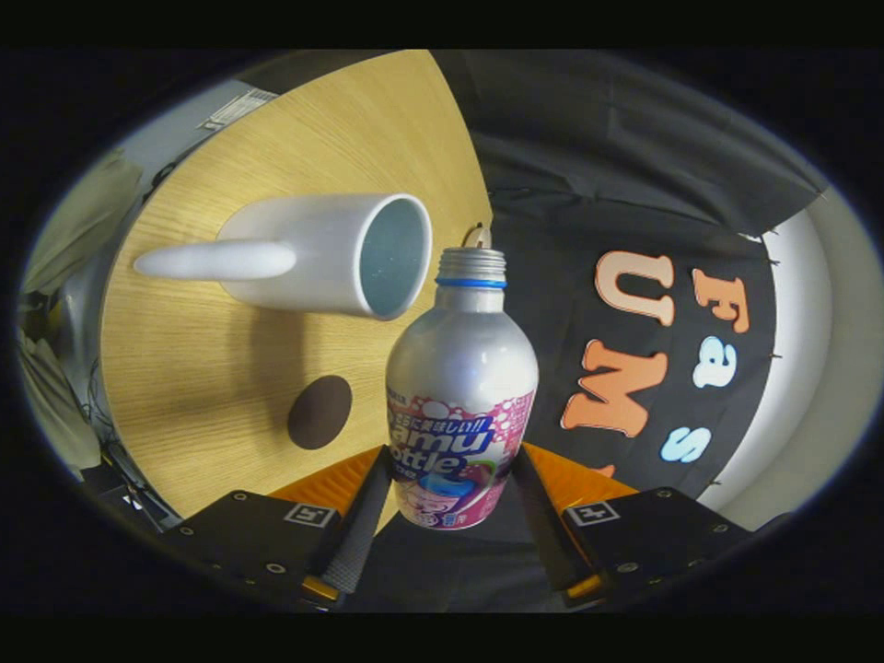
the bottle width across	0.060 m
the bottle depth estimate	0.103 m
